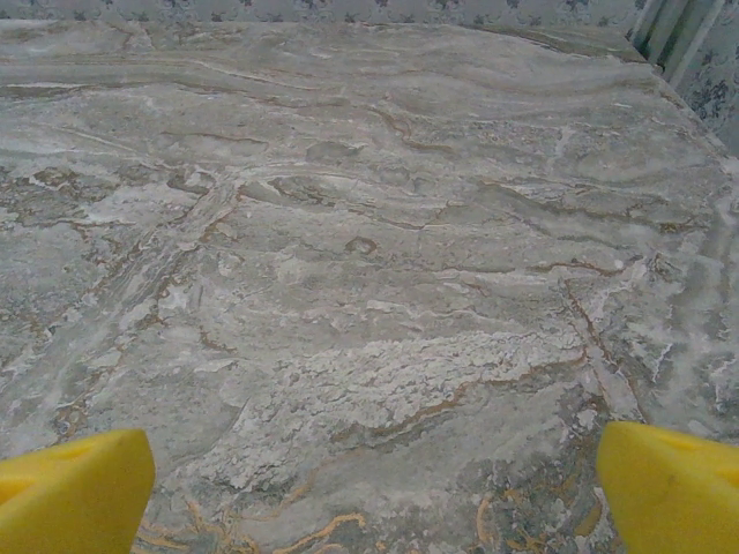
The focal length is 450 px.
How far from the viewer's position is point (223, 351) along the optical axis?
0.18 metres

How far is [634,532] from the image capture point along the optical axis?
0.275 feet

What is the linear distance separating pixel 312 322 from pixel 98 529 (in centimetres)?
11.8

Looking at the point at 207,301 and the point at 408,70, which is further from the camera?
the point at 408,70

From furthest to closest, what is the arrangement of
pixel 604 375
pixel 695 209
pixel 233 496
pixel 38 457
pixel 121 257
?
1. pixel 695 209
2. pixel 121 257
3. pixel 604 375
4. pixel 233 496
5. pixel 38 457

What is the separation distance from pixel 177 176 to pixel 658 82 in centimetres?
34.1

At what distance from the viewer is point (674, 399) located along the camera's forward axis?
0.17m

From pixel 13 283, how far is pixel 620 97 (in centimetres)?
37.7

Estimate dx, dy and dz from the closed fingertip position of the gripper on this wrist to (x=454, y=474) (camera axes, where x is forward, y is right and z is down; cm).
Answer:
(5.9, 2.7, 3.2)

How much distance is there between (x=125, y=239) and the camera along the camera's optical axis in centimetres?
21.9

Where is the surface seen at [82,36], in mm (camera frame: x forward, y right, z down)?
(354, -229, -190)

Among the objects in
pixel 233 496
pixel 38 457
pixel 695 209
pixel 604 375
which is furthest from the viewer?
pixel 695 209

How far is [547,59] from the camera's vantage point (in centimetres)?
34.9

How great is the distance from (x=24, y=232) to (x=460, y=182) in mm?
225

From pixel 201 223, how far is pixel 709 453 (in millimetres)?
216

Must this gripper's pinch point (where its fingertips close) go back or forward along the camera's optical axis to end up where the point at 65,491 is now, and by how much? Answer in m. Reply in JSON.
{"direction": "back", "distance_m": 0.024}

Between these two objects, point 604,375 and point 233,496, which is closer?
point 233,496

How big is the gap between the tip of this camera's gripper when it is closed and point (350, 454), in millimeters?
69

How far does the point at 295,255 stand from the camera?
21.5 centimetres

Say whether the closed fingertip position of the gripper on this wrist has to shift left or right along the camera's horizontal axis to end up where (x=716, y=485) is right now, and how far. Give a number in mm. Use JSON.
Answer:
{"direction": "right", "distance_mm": 50}

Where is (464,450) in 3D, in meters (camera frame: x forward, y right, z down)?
(0.158, 0.033, 0.061)

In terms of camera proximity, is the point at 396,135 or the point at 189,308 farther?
the point at 396,135

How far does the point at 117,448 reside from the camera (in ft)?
0.27

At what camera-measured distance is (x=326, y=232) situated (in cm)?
22.5

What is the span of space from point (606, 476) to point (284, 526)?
98 millimetres

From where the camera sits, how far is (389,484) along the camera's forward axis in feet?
0.49

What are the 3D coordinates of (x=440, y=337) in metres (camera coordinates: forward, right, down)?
(0.188, 0.028, 0.025)
